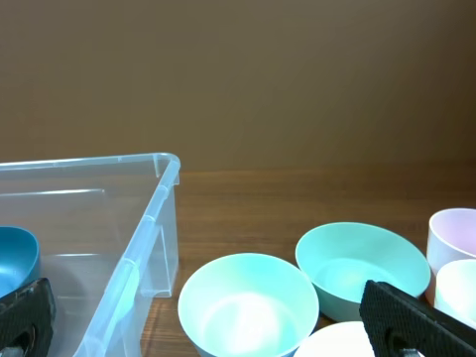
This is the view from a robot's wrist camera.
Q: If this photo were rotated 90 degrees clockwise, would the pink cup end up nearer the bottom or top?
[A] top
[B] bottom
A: B
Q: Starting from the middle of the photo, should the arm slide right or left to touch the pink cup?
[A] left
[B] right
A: B
